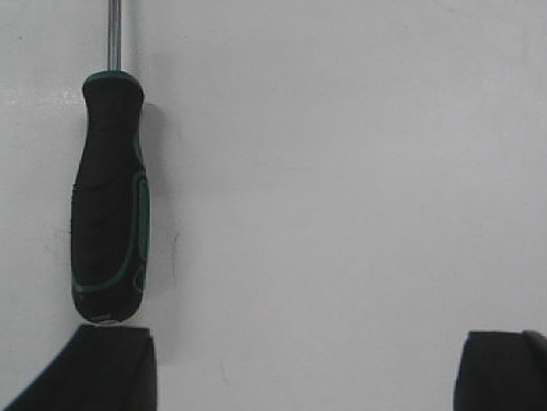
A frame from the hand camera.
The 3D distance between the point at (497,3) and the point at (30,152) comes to 23.0 centimeters.
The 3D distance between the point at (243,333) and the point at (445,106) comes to 13.6 centimeters.
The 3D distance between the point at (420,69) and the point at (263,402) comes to 16.5 centimeters.
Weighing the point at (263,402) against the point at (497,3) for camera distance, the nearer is the point at (263,402).
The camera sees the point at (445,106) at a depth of 29.5 centimeters.
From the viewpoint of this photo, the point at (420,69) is 30.2 centimeters away.
